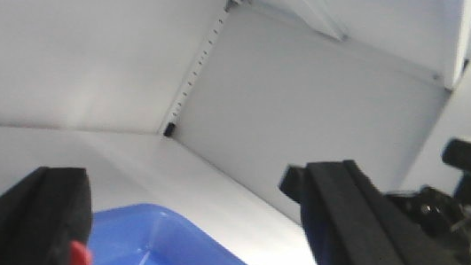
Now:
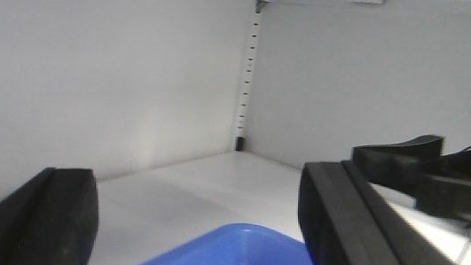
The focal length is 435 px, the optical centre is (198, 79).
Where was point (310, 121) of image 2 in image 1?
[242, 128]
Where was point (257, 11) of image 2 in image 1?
[225, 10]
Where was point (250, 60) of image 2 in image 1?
[204, 53]
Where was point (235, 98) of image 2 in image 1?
[179, 85]
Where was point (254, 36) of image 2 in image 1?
[215, 32]
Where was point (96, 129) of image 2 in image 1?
[35, 74]
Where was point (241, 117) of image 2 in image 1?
[179, 105]
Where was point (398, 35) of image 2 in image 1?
[345, 74]
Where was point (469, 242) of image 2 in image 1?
out of view
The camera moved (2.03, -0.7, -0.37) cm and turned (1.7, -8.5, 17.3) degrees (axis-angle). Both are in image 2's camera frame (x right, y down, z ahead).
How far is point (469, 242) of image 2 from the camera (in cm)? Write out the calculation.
In image 1: out of view, so can't triangulate
Depth ≈ 50.2 cm
